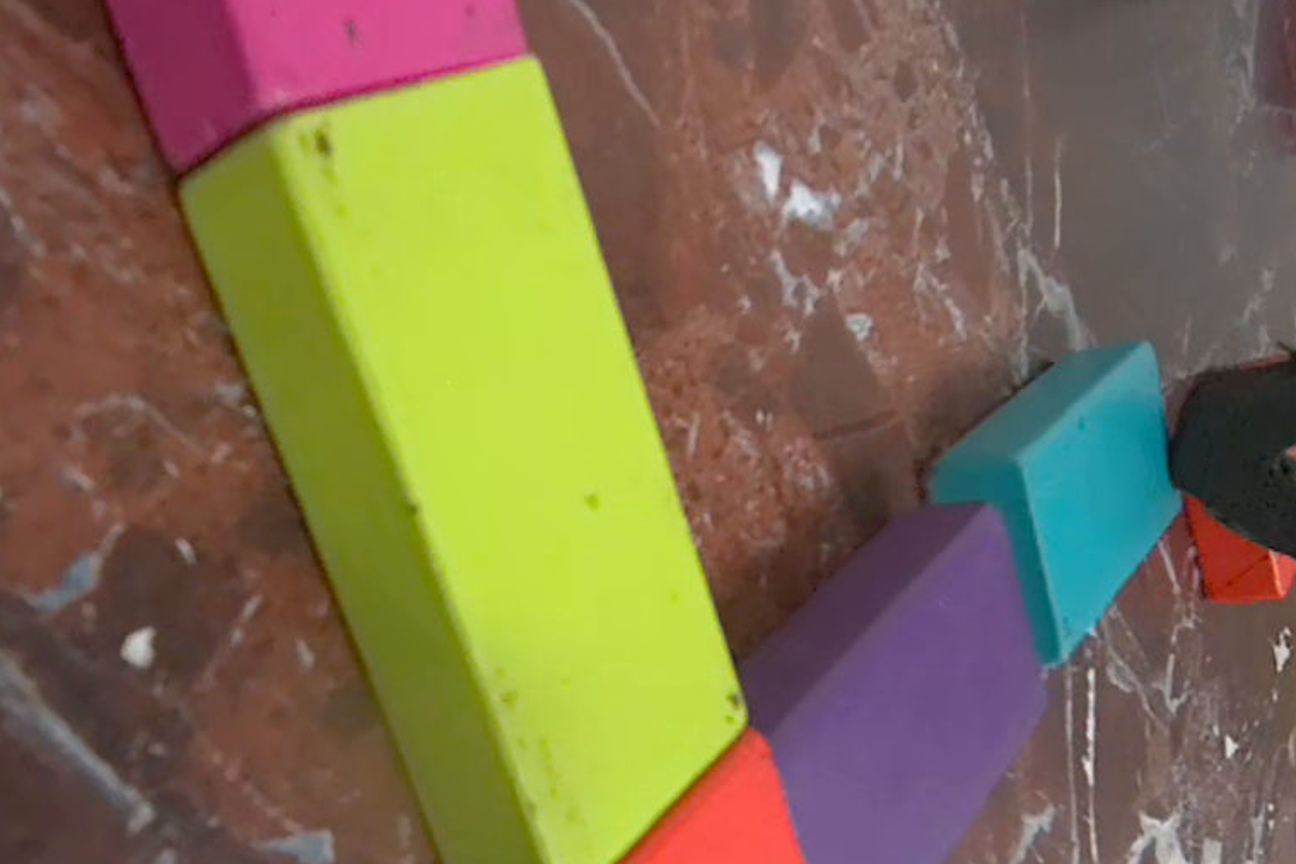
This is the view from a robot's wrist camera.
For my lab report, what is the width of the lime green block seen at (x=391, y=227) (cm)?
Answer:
3.2 cm.
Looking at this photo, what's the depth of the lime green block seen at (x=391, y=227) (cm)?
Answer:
8.4 cm.
